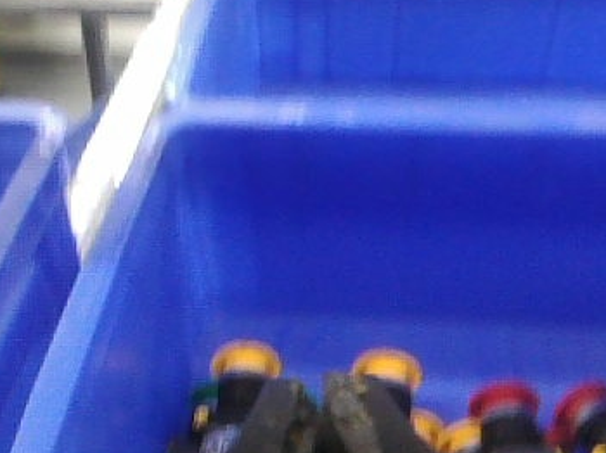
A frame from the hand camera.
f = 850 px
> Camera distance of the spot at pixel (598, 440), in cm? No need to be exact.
about 44 centimeters
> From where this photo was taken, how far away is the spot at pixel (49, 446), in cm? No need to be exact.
about 30 centimeters
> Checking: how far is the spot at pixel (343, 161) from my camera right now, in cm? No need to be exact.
about 48 centimeters
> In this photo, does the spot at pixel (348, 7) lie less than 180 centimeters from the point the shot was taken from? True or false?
true
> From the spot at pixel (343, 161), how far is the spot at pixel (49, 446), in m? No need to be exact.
about 0.24 meters
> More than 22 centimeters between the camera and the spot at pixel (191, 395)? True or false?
true
